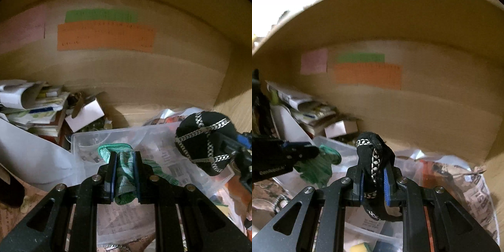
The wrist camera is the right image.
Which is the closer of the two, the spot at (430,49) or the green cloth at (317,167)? the green cloth at (317,167)
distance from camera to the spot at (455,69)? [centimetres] Close to 20.9 centimetres.
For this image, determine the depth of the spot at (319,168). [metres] 0.166 metres, roughly.
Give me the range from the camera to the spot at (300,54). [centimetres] Roughly 32.6 centimetres.
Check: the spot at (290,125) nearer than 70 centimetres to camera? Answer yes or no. Yes.
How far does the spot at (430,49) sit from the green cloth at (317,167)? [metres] Best guess: 0.323 metres.
